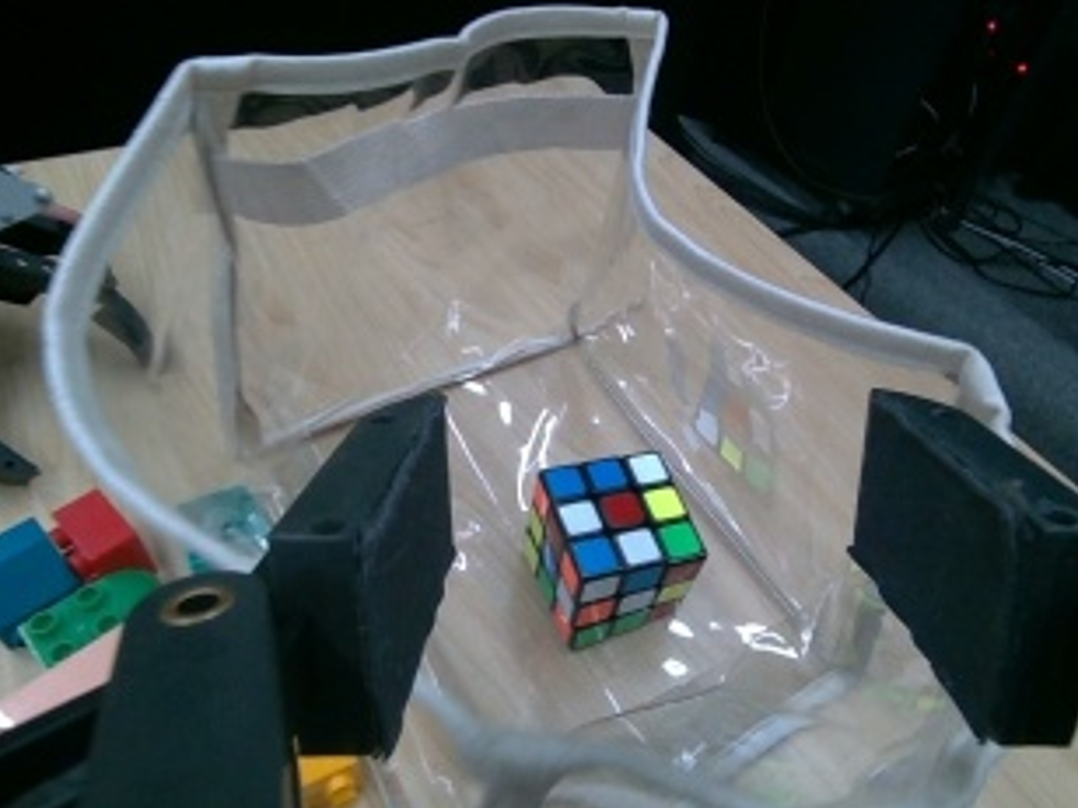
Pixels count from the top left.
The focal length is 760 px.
the colour cube at pixel (614, 547) est. width (m): 0.07
